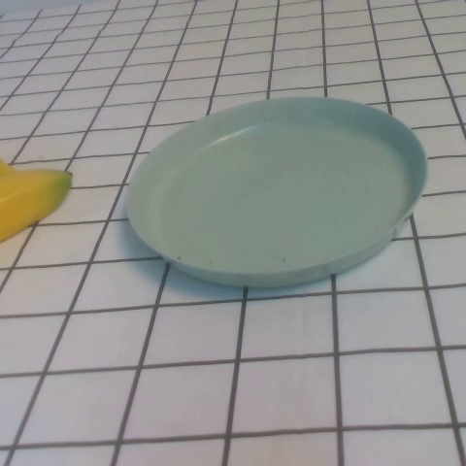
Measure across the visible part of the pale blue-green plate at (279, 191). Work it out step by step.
Actual span: about 17.8 cm
Edge pixels: (129, 192), (420, 192)
Span in the image = 420 - 129 = 291 px
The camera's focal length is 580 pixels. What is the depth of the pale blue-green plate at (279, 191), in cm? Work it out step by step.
Depth = focal length * actual span / span in the image = 580 * 17.8 / 291 = 35.5 cm
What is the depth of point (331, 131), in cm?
43.0
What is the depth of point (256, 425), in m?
0.256
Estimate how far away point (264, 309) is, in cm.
30.6
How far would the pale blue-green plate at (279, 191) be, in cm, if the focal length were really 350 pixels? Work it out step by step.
Depth = focal length * actual span / span in the image = 350 * 17.8 / 291 = 21.4 cm
